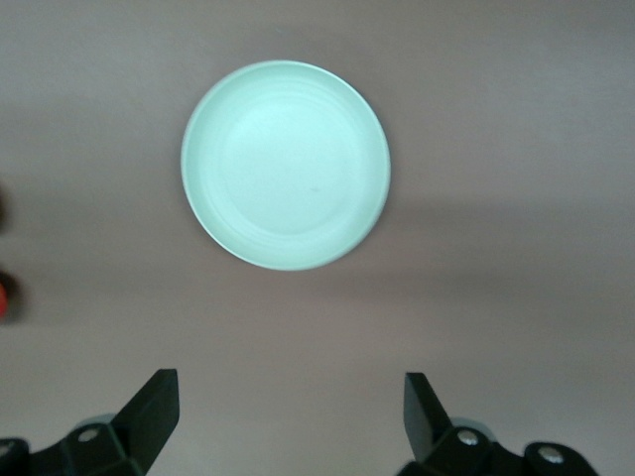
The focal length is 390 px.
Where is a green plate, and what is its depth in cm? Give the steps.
Pixel: (286, 164)
Edge pixels: (285, 60), (285, 270)
Span in the image = 270 − 60 = 210 px
Physical span ≈ 22.9 cm
Depth = focal length × physical span / span in the image = 390 × 22.9 / 210 = 42.5 cm
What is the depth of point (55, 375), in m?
0.523
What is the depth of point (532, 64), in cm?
41.3
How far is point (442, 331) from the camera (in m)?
0.499
